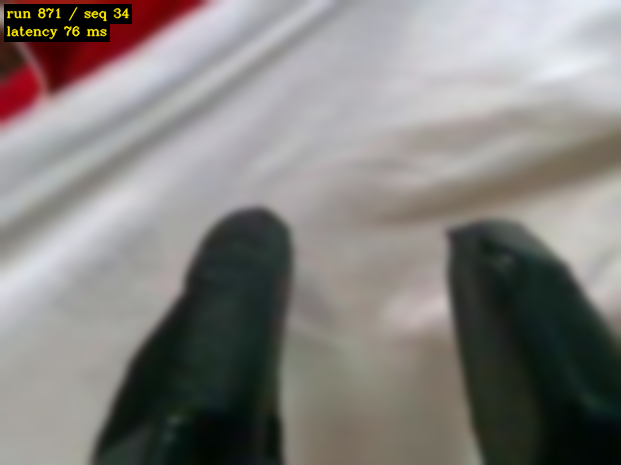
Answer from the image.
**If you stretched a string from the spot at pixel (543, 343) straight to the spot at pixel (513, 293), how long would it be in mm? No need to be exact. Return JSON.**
{"estimate_mm": 9}

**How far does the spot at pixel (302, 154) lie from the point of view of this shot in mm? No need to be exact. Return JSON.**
{"estimate_mm": 145}

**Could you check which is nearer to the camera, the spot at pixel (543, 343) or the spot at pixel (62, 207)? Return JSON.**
{"estimate": "spot at pixel (543, 343)"}

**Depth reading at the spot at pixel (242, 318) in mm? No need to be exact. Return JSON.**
{"estimate_mm": 69}

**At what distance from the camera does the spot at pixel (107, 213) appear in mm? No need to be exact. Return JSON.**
{"estimate_mm": 133}

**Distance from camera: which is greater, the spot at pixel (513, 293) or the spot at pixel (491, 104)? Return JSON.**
{"estimate": "spot at pixel (491, 104)"}

